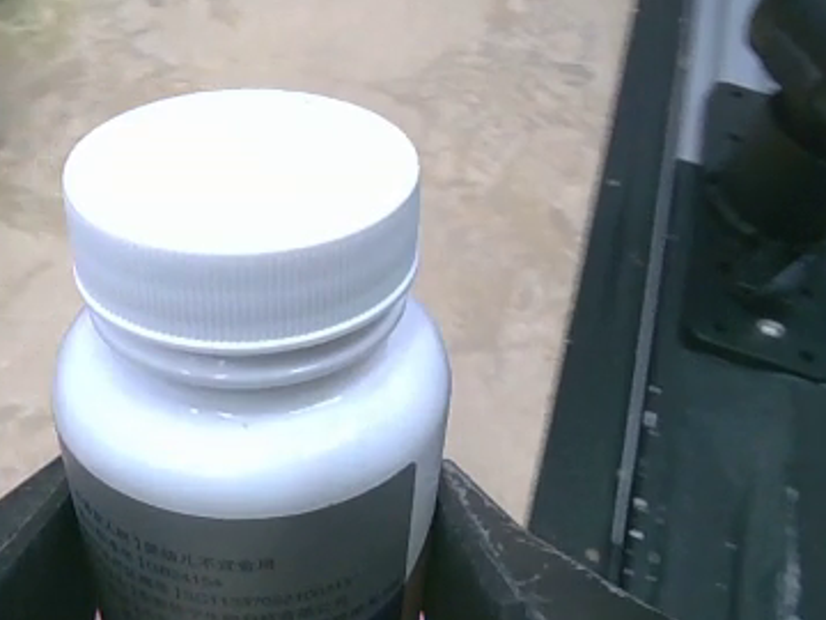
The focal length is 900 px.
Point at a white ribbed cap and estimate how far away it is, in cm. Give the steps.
Pixel: (242, 219)
Opposite edges: (67, 221), (416, 221)
Apparent span = 416 − 67 = 349 px
Actual span ≈ 3.6 cm
Depth = focal length × actual span ÷ apparent span = 900 × 3.6 ÷ 349 = 9.3 cm
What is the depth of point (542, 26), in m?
0.55
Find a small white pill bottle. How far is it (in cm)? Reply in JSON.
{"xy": [253, 389], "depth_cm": 9.4}
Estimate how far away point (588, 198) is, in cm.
46.5
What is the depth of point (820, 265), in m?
0.44
